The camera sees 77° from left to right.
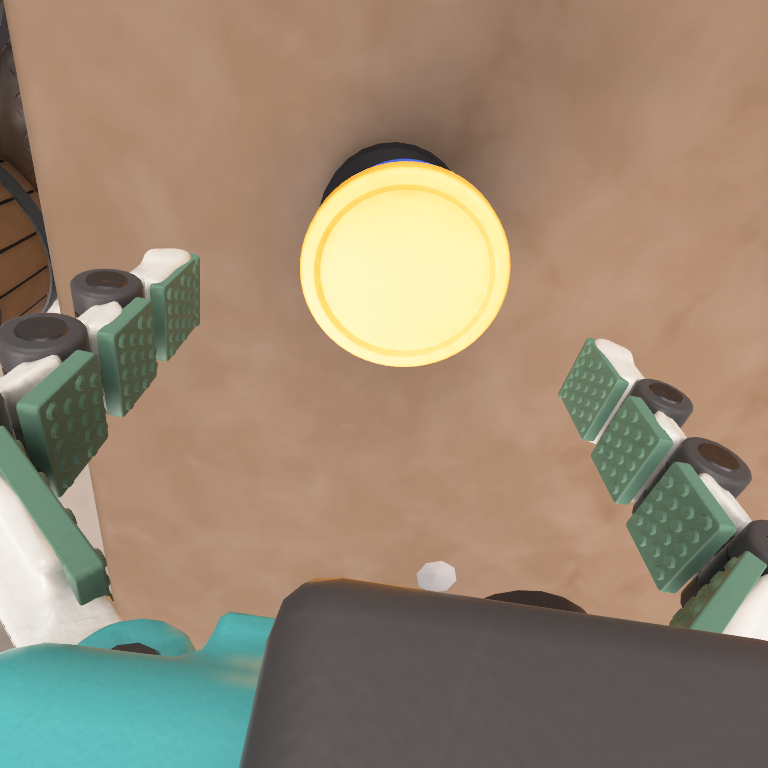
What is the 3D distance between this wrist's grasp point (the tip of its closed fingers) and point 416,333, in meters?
0.033

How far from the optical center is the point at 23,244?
0.776 m

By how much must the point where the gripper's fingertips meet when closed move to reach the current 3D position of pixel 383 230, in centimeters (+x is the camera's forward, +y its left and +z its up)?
(1.0, 0.3, 3.3)

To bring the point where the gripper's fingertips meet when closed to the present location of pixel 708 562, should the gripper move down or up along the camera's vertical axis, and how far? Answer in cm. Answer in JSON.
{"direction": "down", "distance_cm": 5.4}

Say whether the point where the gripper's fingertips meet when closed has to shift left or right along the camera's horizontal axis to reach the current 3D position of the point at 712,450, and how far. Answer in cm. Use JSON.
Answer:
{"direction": "right", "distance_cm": 7.0}

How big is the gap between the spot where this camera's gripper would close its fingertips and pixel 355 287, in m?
0.030

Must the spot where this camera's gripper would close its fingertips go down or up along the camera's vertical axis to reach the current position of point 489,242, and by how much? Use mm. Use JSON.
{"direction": "up", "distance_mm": 30}

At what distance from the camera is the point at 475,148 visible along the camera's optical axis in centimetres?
20.8

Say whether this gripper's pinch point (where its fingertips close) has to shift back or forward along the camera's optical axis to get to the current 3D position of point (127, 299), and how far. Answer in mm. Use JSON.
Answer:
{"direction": "back", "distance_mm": 39}

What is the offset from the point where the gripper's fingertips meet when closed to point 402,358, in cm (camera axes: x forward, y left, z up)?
(3.6, -0.4, -0.7)

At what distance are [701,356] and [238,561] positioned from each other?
347 millimetres

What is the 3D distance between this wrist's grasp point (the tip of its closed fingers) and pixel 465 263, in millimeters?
38

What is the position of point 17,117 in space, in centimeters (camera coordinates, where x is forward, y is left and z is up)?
(76.3, 57.8, 42.1)

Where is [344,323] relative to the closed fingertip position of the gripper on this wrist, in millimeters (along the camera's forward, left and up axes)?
(30, 18, 5)

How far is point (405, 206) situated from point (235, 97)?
0.103 m

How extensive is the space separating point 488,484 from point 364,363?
124 millimetres

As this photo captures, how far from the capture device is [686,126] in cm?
20.1

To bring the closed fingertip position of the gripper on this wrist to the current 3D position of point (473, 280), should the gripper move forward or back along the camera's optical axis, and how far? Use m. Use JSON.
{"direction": "forward", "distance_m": 0.019}

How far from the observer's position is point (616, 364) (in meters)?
0.135

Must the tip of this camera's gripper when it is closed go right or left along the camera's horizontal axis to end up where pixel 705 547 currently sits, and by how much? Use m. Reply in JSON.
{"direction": "right", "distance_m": 0.059}
